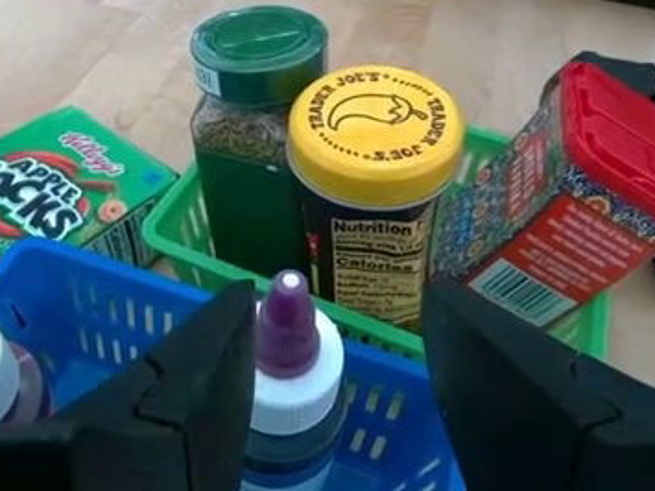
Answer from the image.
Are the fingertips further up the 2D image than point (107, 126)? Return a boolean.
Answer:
false
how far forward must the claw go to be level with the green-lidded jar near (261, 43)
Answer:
3.8 in
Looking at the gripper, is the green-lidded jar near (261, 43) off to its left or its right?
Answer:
left
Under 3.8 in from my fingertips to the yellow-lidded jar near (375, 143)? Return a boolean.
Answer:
true
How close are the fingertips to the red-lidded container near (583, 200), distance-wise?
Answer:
4.0 in
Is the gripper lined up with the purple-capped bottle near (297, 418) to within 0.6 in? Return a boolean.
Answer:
false
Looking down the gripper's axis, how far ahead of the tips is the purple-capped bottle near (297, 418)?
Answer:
0.2 in
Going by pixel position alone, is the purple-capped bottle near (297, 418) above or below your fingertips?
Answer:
below
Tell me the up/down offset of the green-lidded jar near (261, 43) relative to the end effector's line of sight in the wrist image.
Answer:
1.4 in up
